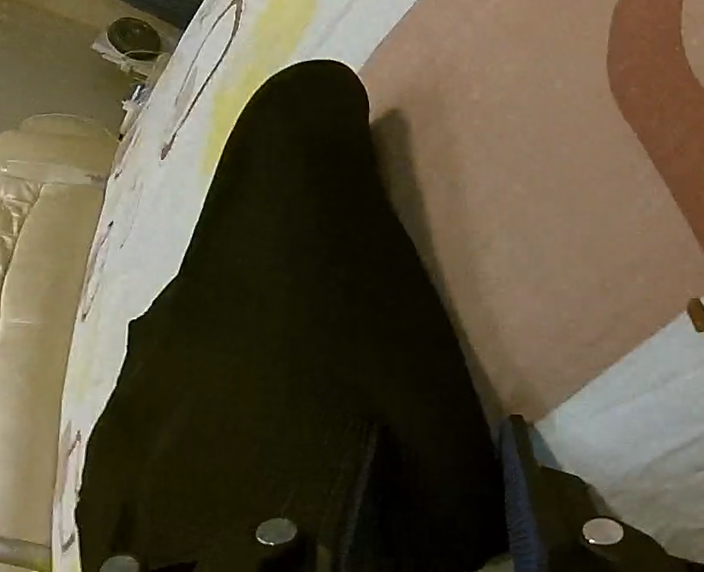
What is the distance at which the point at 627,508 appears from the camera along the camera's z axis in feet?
0.274

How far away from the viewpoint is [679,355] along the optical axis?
0.080 metres

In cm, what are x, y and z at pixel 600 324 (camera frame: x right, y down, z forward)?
(4.9, 0.7, 9.6)

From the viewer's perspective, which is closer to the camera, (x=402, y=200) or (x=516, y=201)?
(x=516, y=201)

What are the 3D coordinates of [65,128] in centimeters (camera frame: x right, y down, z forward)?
(-114.1, -60.5, 178.6)

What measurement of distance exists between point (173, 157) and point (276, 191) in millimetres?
508

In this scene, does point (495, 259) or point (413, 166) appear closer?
point (495, 259)

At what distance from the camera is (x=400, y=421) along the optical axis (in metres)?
0.122

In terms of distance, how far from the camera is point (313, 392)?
0.147 meters

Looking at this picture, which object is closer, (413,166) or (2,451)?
(413,166)

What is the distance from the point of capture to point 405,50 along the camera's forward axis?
19.8cm

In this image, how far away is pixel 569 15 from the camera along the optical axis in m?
0.125

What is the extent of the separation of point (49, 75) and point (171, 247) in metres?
2.447

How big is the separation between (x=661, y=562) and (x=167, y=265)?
1.398ft

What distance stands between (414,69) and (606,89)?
9.3cm

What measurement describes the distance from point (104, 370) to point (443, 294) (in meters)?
0.640

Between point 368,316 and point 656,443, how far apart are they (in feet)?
0.262

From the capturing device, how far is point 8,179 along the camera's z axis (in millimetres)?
1561

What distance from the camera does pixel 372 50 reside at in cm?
22.2

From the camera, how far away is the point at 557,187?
115 millimetres

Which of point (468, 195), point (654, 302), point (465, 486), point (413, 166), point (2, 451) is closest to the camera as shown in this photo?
point (654, 302)

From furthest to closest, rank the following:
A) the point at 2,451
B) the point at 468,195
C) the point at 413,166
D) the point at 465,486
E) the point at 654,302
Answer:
1. the point at 2,451
2. the point at 413,166
3. the point at 468,195
4. the point at 465,486
5. the point at 654,302

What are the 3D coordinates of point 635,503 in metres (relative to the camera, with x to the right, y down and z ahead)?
(0.052, 0.041, 0.082)
